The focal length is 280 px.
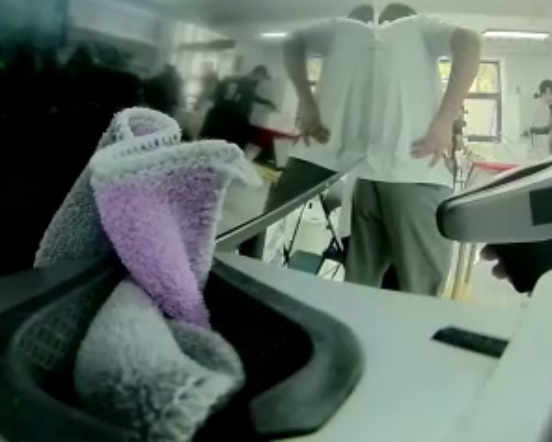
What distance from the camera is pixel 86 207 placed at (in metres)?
0.084

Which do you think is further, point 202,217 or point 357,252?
point 357,252

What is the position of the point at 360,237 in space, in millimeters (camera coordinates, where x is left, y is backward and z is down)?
(-351, -1289, 76)

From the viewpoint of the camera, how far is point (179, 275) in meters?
0.089

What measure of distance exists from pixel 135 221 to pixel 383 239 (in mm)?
1256

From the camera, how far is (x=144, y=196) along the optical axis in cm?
7.6

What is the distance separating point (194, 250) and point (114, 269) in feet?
0.093

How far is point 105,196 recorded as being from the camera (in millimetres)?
70

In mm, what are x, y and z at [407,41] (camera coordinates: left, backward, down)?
(-518, -914, -577)

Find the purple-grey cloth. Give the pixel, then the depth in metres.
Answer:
(157, 252), 0.083 metres

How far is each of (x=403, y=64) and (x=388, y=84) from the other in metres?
0.091

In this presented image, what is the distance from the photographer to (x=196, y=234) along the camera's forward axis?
9.0cm

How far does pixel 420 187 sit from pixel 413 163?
0.090 meters

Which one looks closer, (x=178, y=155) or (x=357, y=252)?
(x=178, y=155)

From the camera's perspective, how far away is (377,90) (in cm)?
100.0

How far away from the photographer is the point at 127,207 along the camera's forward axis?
7.4 cm

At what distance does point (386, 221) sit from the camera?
1.155 m
